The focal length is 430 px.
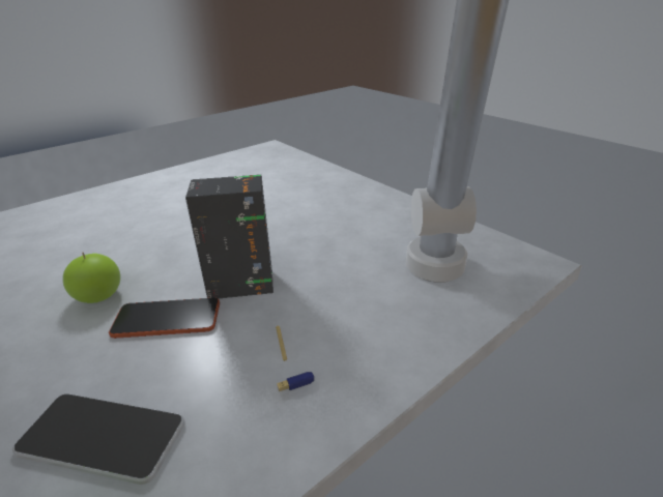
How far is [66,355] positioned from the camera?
557 millimetres

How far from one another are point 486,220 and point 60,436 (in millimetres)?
2717

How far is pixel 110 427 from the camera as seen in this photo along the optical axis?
1.498 ft

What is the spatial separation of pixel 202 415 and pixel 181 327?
0.481 feet

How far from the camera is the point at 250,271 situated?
0.63 metres

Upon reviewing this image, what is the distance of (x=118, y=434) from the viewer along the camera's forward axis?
449 mm

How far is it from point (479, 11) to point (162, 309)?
0.55 meters

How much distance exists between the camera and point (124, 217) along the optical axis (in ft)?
2.89

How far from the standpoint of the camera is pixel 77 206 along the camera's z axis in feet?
3.05

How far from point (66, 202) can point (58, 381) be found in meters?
0.56

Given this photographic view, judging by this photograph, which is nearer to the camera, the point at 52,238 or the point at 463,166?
the point at 463,166

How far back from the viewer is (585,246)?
8.247 ft

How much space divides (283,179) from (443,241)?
0.50 metres

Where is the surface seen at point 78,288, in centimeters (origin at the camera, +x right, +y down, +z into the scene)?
(-35.4, 5.6, 60.7)

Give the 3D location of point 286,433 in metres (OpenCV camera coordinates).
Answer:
(-0.047, 0.194, 0.456)

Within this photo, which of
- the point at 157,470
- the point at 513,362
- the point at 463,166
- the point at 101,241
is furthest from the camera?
the point at 513,362

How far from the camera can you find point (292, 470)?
0.42 metres

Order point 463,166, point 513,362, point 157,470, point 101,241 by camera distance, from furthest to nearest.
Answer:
point 513,362
point 101,241
point 463,166
point 157,470

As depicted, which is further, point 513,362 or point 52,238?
point 513,362

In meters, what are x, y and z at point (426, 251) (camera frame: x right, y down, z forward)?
(0.148, 0.004, 0.675)

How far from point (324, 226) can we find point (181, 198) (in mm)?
345

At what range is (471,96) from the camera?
51.7 centimetres

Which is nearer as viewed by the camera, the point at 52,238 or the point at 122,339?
the point at 122,339
